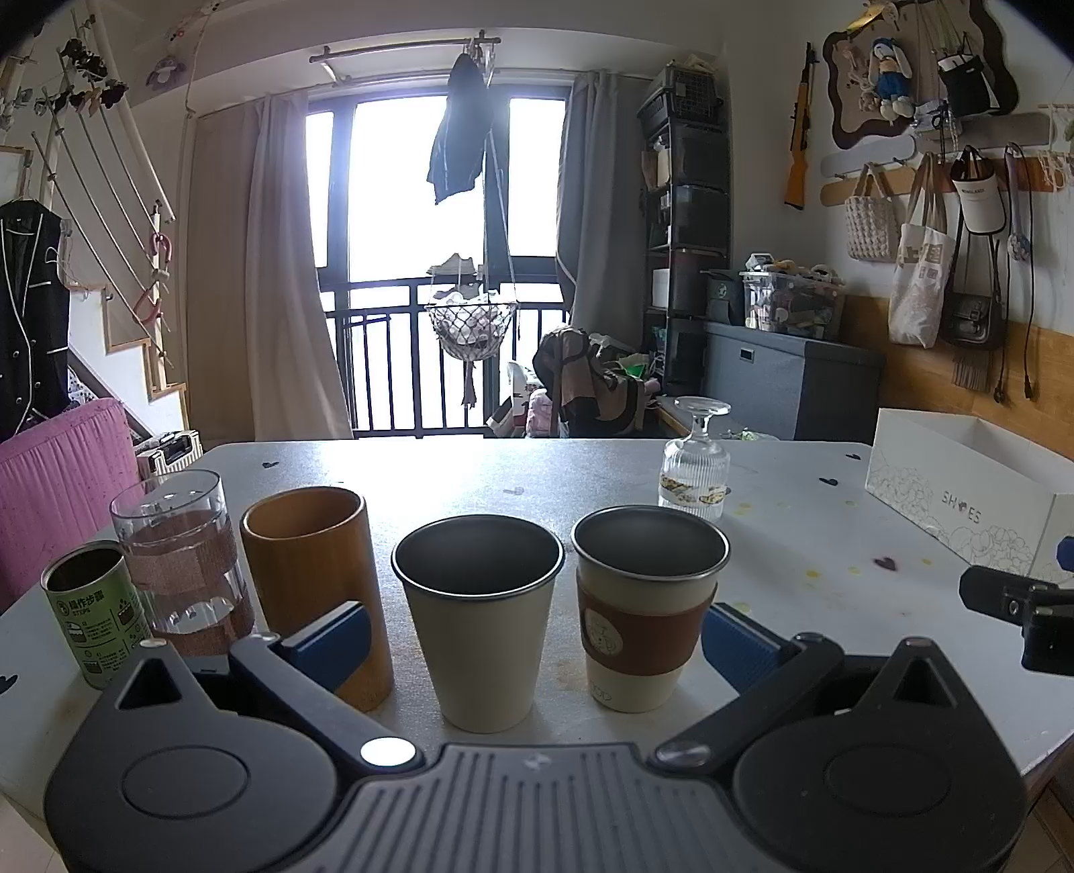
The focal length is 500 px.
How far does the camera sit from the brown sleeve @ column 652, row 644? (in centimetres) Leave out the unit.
24
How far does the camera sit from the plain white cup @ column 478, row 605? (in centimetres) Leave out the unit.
21
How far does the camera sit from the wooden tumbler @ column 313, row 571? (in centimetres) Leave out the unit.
22
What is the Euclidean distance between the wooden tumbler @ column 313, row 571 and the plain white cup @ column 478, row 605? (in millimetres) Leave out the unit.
82
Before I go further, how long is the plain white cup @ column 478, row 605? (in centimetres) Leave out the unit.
11
